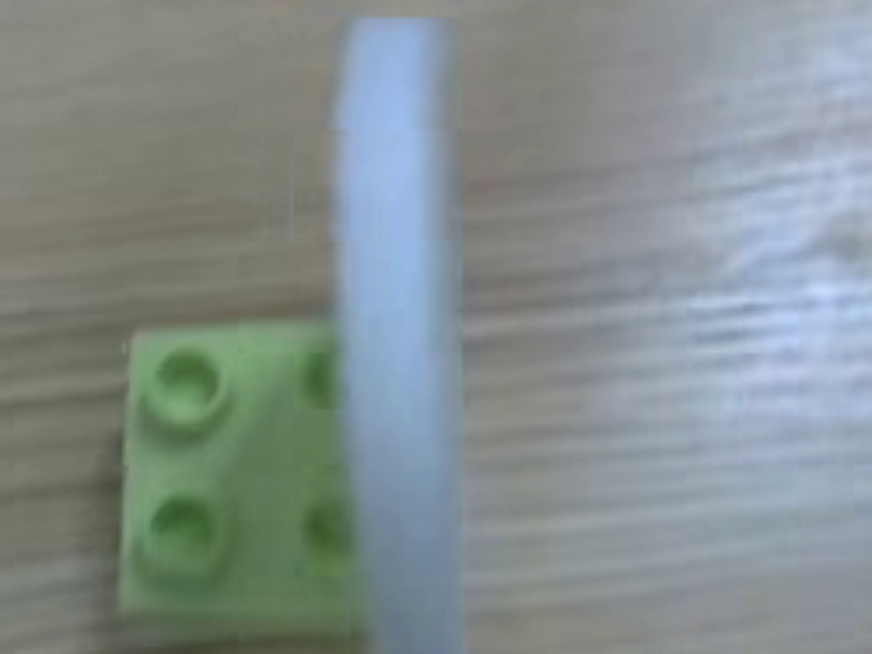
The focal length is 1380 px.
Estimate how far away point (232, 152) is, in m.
0.191
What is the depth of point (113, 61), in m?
0.197
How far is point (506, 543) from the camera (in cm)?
17.2
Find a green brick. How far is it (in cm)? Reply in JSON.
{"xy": [232, 480], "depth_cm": 16.0}
